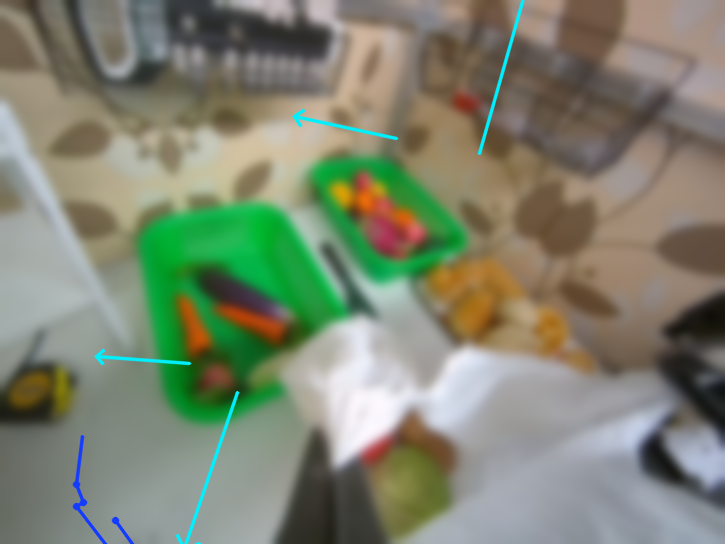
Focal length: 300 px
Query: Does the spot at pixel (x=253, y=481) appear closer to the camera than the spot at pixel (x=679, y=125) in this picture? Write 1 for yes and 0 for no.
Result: 1
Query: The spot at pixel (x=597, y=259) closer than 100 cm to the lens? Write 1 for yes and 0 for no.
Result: 1
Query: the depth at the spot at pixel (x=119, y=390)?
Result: approximately 40.7 cm
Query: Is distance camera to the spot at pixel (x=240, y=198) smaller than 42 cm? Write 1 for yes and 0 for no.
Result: 0
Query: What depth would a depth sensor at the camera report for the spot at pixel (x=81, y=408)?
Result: approximately 38.1 cm
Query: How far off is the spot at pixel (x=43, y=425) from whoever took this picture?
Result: approximately 35.6 cm
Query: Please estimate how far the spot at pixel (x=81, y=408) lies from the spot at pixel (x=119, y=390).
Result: approximately 4.5 cm
